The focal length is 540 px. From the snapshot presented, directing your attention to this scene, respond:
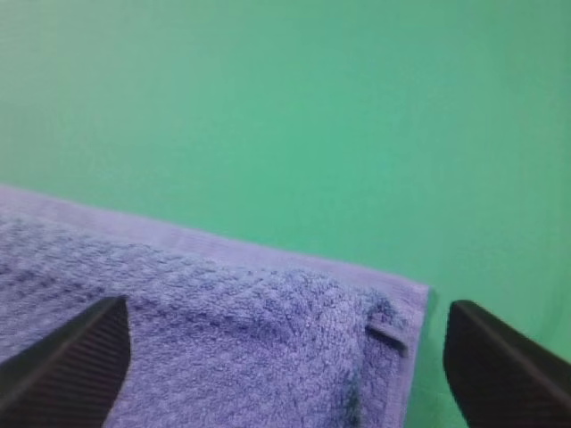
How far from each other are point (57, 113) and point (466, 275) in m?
0.291

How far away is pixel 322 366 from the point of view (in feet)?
0.970

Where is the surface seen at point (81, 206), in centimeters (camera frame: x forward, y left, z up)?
(34.7, 12.4, 1.5)

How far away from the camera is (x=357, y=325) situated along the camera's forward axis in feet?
1.006

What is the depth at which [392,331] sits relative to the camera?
1.040 feet

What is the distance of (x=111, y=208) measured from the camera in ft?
1.171

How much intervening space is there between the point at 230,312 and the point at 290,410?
0.065 m

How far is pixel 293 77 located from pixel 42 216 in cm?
18.7

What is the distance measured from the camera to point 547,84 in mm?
357

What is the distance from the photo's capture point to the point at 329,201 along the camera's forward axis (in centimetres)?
34.8

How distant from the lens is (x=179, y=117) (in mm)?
371

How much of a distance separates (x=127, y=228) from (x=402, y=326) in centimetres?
17.8

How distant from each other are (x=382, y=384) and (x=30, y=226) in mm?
231

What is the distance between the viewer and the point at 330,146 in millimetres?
358

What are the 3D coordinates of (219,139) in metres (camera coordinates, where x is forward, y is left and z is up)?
(0.366, 0.038, 0.061)

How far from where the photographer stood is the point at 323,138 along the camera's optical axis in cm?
36.0

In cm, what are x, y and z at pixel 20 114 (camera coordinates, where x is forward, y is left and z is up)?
(37.8, 17.7, 8.0)

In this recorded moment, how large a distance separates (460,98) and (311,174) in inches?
4.32
